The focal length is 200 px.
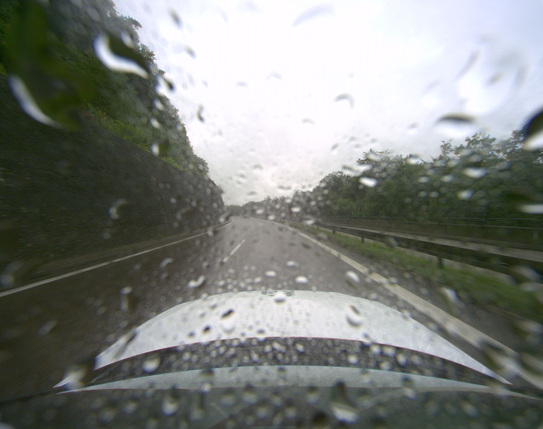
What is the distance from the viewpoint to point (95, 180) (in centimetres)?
918

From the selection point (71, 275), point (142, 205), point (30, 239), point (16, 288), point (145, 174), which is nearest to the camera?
point (16, 288)

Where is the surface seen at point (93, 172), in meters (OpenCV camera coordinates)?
(-8.25, -1.82, 9.23)

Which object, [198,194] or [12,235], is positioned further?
[198,194]

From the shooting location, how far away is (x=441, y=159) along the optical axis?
31725 mm

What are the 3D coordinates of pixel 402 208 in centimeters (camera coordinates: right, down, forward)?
(1566, -54, 2492)

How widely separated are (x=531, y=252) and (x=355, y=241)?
6.34 m

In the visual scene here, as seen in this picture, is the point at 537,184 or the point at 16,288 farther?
the point at 537,184

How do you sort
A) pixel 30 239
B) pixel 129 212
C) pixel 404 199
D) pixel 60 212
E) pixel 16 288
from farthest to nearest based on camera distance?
pixel 404 199 → pixel 129 212 → pixel 60 212 → pixel 30 239 → pixel 16 288

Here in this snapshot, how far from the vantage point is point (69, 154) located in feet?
27.1

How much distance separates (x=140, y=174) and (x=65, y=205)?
5991 millimetres

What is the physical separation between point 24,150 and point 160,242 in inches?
252

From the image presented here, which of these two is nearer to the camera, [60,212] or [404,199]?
[60,212]

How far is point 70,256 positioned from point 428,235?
18.8 m

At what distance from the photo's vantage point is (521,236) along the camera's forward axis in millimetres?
9368

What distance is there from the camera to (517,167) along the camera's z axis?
46.7 ft

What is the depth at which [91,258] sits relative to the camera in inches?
284

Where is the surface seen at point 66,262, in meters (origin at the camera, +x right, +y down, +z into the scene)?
(-6.80, 1.58, 6.60)

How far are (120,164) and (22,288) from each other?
8.59 metres

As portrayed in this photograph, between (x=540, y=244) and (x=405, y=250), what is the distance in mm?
7397

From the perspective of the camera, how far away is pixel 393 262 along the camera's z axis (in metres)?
5.55

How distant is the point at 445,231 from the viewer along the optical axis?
13.4 metres

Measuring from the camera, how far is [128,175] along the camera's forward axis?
11692 millimetres
